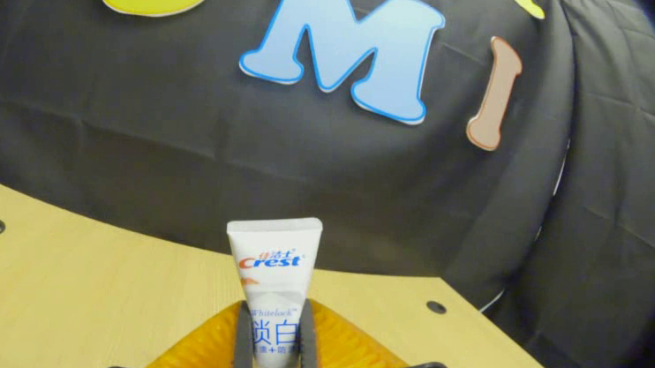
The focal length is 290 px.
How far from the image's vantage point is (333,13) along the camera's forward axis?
0.422m

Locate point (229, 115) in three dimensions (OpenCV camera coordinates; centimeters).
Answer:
(-16.8, -13.7, 45.5)

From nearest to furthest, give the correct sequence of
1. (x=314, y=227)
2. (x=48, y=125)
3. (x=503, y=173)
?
(x=314, y=227)
(x=48, y=125)
(x=503, y=173)

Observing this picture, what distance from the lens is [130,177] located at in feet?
1.405

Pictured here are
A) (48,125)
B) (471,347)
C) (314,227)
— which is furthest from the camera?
(471,347)

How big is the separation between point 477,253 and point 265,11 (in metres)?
0.828

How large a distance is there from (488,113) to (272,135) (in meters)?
0.501

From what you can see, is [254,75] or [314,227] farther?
[254,75]

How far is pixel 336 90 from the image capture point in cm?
49.6

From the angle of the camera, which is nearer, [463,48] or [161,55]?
[161,55]

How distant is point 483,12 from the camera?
492 millimetres

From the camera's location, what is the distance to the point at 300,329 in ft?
0.339

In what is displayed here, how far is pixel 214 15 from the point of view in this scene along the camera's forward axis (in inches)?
14.82

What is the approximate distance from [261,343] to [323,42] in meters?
0.491

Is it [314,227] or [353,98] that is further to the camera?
[353,98]

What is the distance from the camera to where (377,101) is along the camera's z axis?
506 mm

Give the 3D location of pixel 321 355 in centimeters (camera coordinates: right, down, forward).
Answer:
(0.1, 7.1, 8.6)

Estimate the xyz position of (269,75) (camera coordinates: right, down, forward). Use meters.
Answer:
(-0.094, -0.213, 0.447)

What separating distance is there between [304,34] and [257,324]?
0.492 m

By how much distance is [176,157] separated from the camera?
44.7 centimetres

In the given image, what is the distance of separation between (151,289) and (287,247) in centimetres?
36.8

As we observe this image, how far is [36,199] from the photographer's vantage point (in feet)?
1.164

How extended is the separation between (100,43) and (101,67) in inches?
2.21
